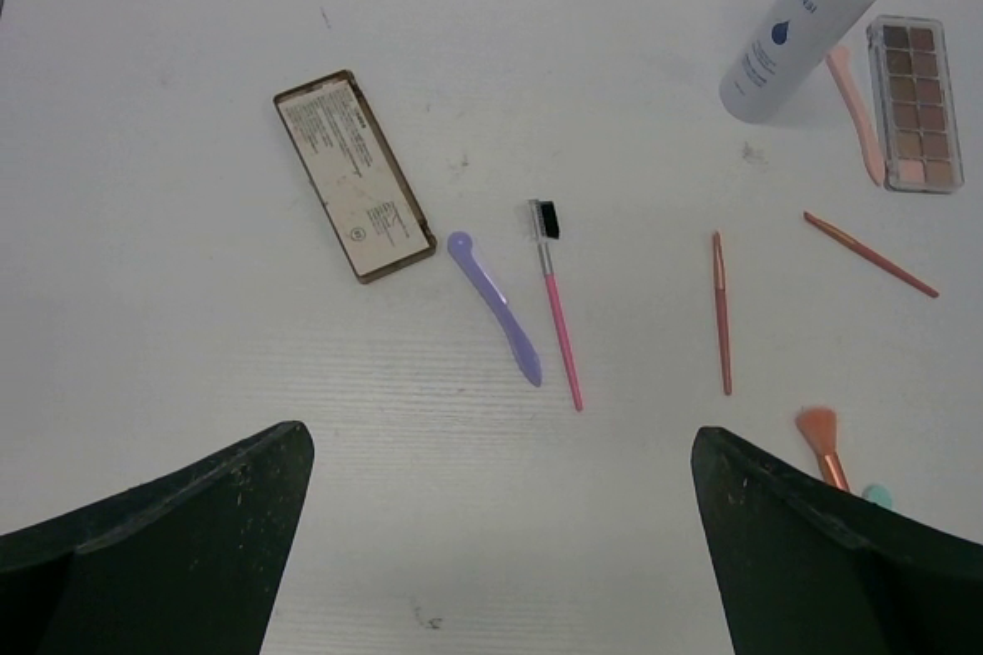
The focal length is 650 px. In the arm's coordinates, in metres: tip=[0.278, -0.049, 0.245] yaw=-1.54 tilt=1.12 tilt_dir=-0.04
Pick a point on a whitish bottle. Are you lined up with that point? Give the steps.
Whitish bottle: at (797, 37)
Where the gripper would land if lowered vertically: (462, 484)
Error right in the image ≈ 0.175 m
Error up in the image ≈ 0.241 m
Image right, in the arm's axes = (cos(yaw), sin(yaw)) = (cos(-1.54), sin(-1.54)) = (0.031, -1.000)
Image up, in the arm's axes = (-sin(yaw), cos(yaw)) = (1.000, 0.031)
Move = error right × image right + error up × image up = 0.175 × (0.031, -1.000) + 0.241 × (1.000, 0.031) = (0.246, -0.168) m
New position = tip + move = (0.278, -0.049) + (0.246, -0.168) = (0.524, -0.217) m
Length of the move = √(0.246² + (-0.168)²) = 0.298 m
Lined up (within 0.02 m)? 0.298 ≥ 0.02, so no
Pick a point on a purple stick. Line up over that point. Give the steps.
Purple stick: at (496, 306)
Where the gripper would land if lowered vertically: (462, 484)
Error right in the image ≈ 0.017 m
Error up in the image ≈ 0.105 m
Image right, in the arm's axes = (cos(yaw), sin(yaw)) = (cos(-1.54), sin(-1.54)) = (0.031, -1.000)
Image up, in the arm's axes = (-sin(yaw), cos(yaw)) = (1.000, 0.031)
Move = error right × image right + error up × image up = 0.017 × (0.031, -1.000) + 0.105 × (1.000, 0.031) = (0.106, -0.014) m
New position = tip + move = (0.278, -0.049) + (0.106, -0.014) = (0.384, -0.063) m
Length of the move = √(0.106² + (-0.014)²) = 0.107 m
Lined up already (within 0.02 m)? 0.107 ≥ 0.02, so no
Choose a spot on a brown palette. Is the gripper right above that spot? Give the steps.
Brown palette: at (353, 183)
Where the gripper would land if lowered vertically: (462, 484)
Error right in the image ≈ -0.070 m
Error up in the image ≈ 0.174 m
Image right, in the arm's axes = (cos(yaw), sin(yaw)) = (cos(-1.54), sin(-1.54)) = (0.031, -1.000)
Image up, in the arm's axes = (-sin(yaw), cos(yaw)) = (1.000, 0.031)
Move = error right × image right + error up × image up = -0.070 × (0.031, -1.000) + 0.174 × (1.000, 0.031) = (0.172, 0.075) m
New position = tip + move = (0.278, -0.049) + (0.172, 0.075) = (0.450, 0.026) m
Length of the move = √(0.172² + 0.075²) = 0.188 m
Lined up (within 0.02 m)? 0.188 ≥ 0.02, so no
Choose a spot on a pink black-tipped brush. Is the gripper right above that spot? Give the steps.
Pink black-tipped brush: at (554, 303)
Where the gripper would land if lowered vertically: (462, 484)
Error right in the image ≈ 0.052 m
Error up in the image ≈ 0.107 m
Image right, in the arm's axes = (cos(yaw), sin(yaw)) = (cos(-1.54), sin(-1.54)) = (0.031, -1.000)
Image up, in the arm's axes = (-sin(yaw), cos(yaw)) = (1.000, 0.031)
Move = error right × image right + error up × image up = 0.052 × (0.031, -1.000) + 0.107 × (1.000, 0.031) = (0.109, -0.049) m
New position = tip + move = (0.278, -0.049) + (0.109, -0.049) = (0.387, -0.098) m
Length of the move = √(0.109² + (-0.049)²) = 0.120 m
Lined up (within 0.02 m)? 0.120 ≥ 0.02, so no
